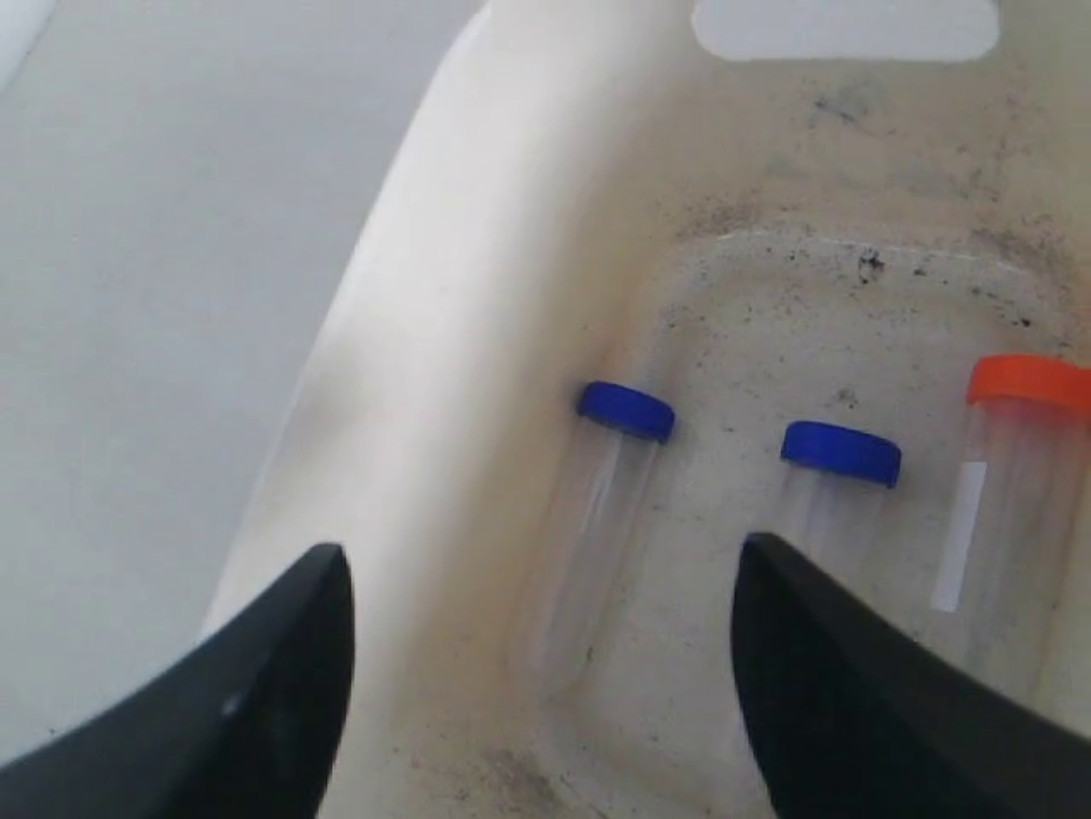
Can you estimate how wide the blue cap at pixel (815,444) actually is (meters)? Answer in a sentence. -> The width across the blue cap at pixel (815,444) works out to 0.013 m.
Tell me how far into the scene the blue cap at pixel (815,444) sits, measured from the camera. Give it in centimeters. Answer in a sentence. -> The blue cap at pixel (815,444) is at a depth of 25.5 cm.
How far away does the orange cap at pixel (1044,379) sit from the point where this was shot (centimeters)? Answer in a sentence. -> From the viewpoint of this photo, the orange cap at pixel (1044,379) is 23.4 cm away.
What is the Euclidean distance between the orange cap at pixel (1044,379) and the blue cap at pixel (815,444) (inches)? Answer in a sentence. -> The distance from the orange cap at pixel (1044,379) to the blue cap at pixel (815,444) is 2.5 in.
